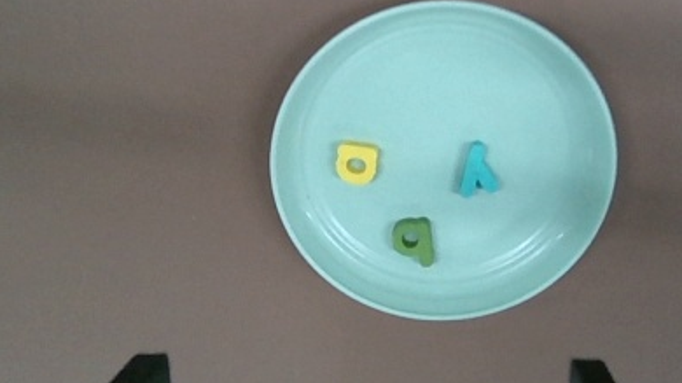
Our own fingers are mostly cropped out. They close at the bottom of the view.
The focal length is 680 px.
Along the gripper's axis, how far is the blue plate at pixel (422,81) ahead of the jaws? 23.6cm more.
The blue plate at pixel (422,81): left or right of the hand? Confirmed: right.
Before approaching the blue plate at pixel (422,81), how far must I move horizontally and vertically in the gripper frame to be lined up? Move the gripper 1.4cm to the right and 5.9cm up.
